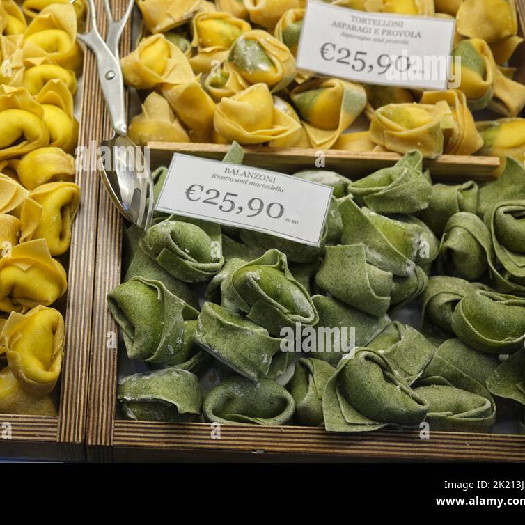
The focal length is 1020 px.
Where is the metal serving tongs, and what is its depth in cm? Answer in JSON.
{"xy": [112, 83], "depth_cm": 61.9}
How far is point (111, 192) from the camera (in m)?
0.572
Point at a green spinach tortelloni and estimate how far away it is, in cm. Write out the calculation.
Pixel: (370, 396)
Opposite edges: (326, 388), (428, 406)
Apparent span = √((428 − 326)² + (406 − 388)²) = 104 px
Actual span ≈ 5.2 cm
Distance = focal length × actual span / apparent span = 1020 × 5.2 / 104 = 51.0 cm
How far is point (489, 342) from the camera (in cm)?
52.4
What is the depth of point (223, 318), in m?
0.516
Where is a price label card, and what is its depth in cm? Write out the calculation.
Pixel: (246, 198)
Opposite edges: (165, 182), (324, 214)
Apparent span = √((324 − 165)² + (214 − 182)²) = 162 px
Actual span ≈ 9.0 cm
Distance = focal length × actual span / apparent span = 1020 × 9.0 / 162 = 56.7 cm
